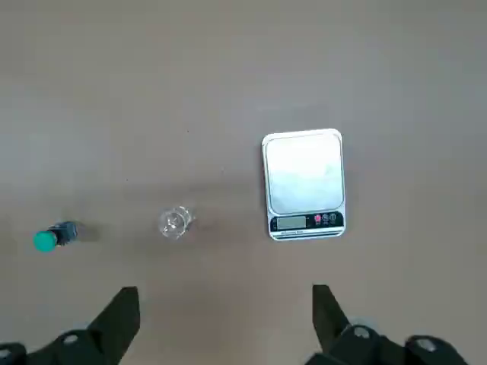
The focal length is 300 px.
sideways and up-down gripper shift to the scale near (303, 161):
Right by 0.11 metres / up by 0.05 metres.
forward reach from the fingertips to the scale:
0.38 metres.
